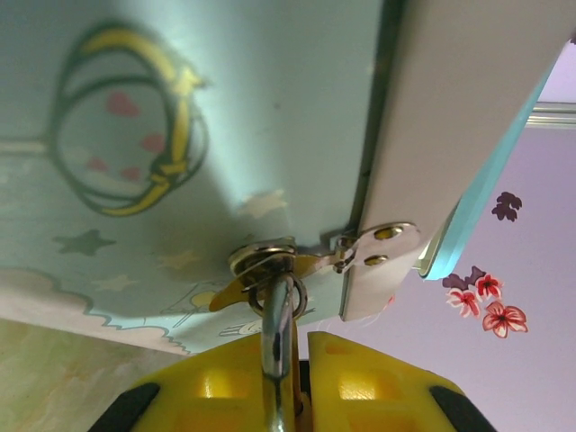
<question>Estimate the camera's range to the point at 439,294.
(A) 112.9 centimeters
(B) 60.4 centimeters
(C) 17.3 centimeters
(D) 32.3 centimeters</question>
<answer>B</answer>
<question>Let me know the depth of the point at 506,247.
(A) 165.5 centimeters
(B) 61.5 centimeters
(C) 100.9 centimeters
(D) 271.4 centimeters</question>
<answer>B</answer>
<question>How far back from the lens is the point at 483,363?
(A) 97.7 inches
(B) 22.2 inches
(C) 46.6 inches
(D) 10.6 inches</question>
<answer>B</answer>
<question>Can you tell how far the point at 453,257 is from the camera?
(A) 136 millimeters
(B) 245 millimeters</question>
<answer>B</answer>
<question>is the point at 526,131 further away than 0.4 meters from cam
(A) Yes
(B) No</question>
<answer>A</answer>
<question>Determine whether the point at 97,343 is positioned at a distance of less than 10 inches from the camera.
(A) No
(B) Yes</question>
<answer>B</answer>
